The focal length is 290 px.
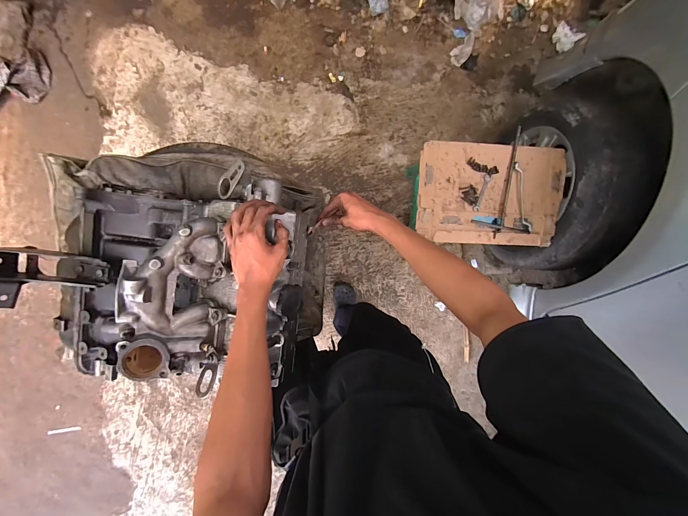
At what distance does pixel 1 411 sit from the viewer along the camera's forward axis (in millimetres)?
1174

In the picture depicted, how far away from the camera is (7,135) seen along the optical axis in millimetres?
1104

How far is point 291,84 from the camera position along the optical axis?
1203 mm

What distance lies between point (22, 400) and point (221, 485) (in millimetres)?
1558

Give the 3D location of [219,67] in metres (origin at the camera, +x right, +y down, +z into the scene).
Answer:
(-0.492, -0.756, 1.145)

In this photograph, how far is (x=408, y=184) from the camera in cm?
129.7

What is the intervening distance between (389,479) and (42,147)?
1.609 metres

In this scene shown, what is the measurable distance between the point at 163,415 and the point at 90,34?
5.127ft

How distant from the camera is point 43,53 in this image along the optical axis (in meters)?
1.085

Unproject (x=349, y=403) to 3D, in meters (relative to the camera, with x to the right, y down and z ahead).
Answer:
(0.006, 0.184, 0.366)

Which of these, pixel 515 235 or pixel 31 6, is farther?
pixel 31 6

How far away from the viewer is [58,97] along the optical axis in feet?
3.639

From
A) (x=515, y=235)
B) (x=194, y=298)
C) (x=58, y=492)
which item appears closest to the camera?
(x=194, y=298)

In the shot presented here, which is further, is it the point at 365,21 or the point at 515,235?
the point at 365,21

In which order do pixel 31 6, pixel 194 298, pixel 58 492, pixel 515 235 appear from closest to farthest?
pixel 194 298
pixel 515 235
pixel 31 6
pixel 58 492

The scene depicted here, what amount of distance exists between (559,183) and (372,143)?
0.711m

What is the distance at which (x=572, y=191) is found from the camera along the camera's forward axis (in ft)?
2.685

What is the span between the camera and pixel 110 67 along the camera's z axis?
1115 mm

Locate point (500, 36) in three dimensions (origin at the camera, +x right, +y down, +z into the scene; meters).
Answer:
(0.631, -0.894, 1.168)

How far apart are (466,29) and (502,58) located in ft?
0.614

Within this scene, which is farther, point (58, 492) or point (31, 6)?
point (58, 492)

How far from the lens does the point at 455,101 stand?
1239 mm

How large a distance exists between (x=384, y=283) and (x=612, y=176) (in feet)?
2.745
